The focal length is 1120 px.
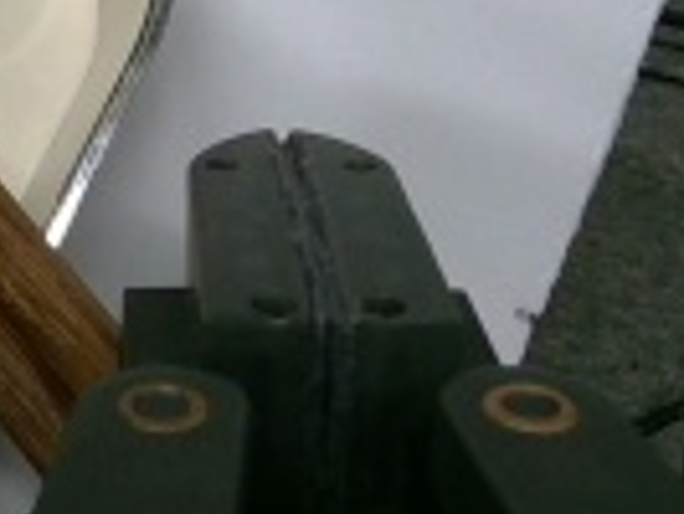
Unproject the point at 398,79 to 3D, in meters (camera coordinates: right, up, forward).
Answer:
(0.007, 0.022, 0.138)

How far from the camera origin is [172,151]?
13.1cm

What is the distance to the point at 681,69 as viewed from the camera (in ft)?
2.844

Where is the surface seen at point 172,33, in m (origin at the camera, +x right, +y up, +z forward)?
(-0.021, 0.027, 0.134)

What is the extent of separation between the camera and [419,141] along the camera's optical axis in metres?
0.137

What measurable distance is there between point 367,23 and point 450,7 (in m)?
0.011

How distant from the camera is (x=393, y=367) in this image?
0.253ft

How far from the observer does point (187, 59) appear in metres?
0.134

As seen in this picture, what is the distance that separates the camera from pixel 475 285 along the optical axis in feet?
0.441

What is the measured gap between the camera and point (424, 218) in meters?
0.135

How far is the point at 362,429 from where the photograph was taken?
7.7 cm

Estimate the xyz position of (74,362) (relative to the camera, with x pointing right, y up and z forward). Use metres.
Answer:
(-0.022, -0.008, 0.089)

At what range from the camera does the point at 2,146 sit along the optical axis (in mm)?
125
